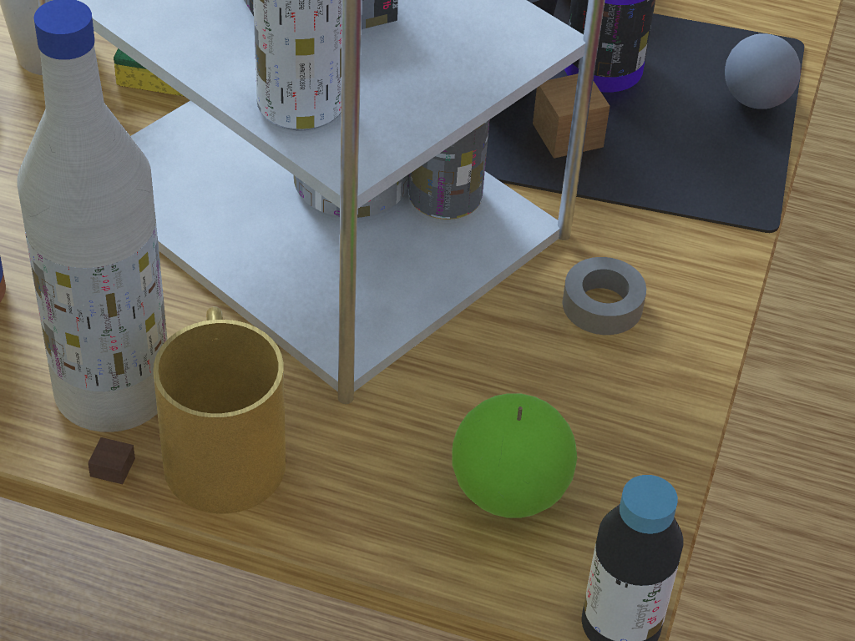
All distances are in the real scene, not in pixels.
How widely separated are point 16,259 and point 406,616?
0.382 meters

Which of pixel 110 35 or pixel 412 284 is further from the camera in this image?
pixel 412 284

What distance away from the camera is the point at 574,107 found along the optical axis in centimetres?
117.6

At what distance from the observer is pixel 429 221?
1.256 metres

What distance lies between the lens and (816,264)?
96.31 inches

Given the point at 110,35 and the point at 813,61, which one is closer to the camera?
the point at 110,35

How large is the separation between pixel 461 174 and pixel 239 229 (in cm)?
16.0

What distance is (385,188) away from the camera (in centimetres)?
104.9

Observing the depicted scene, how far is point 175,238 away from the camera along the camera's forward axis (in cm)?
123.4

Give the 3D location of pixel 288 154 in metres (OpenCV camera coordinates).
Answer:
(-0.082, -0.098, 1.051)

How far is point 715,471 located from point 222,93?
4.107 ft

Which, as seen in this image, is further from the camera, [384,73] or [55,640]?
[55,640]

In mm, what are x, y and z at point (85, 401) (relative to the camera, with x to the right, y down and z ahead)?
(-213, 50, 1109)

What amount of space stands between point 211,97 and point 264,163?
0.682ft

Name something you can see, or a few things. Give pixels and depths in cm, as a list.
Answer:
- bottle [90, 236]: 100.1 cm
- block [560, 113]: 129.0 cm

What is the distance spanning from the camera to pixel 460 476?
1.073 metres

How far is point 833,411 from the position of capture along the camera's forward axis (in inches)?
89.31

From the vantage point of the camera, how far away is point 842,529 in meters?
2.144
